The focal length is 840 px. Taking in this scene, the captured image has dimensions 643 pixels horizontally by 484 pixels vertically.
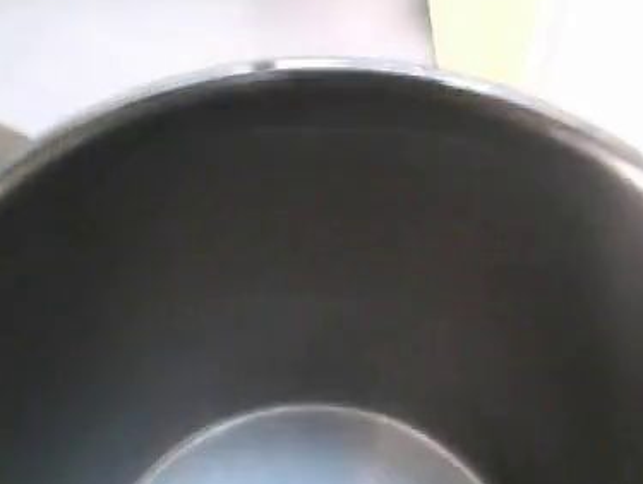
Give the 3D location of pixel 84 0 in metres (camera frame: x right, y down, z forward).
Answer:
(-0.112, -0.114, 0.408)

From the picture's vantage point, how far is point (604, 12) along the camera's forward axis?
40.2cm

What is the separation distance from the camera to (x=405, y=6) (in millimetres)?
503

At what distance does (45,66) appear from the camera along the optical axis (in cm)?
39.6

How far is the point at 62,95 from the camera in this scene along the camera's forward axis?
0.399 metres

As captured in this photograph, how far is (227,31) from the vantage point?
44.4 cm

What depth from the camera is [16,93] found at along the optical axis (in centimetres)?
38.9

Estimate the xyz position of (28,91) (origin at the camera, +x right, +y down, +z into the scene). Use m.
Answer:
(-0.133, -0.068, 0.391)

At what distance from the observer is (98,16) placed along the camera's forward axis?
41.0 cm

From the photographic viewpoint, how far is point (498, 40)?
468 millimetres

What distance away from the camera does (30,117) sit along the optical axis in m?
0.390

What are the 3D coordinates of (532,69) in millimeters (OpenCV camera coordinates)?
(111, -91, 446)
